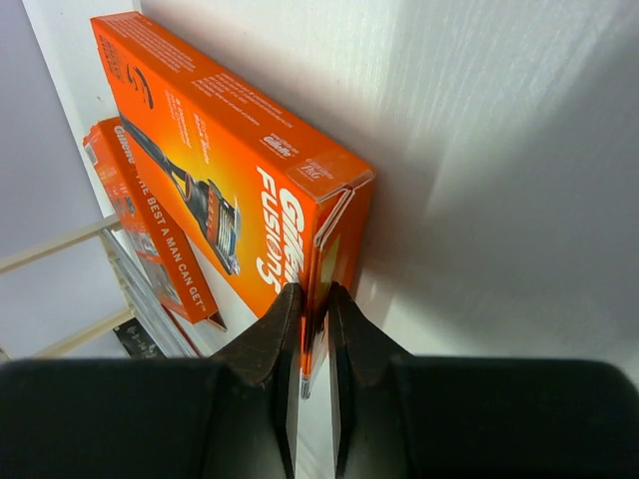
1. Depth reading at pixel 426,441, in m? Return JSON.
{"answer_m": 0.032}
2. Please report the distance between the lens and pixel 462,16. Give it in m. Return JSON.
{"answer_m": 0.087}
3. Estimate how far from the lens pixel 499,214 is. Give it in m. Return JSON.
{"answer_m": 0.101}
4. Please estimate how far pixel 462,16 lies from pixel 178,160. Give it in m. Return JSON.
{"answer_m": 0.137}
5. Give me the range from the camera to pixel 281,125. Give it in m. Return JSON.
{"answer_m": 0.133}
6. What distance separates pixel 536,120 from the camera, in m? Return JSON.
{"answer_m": 0.084}
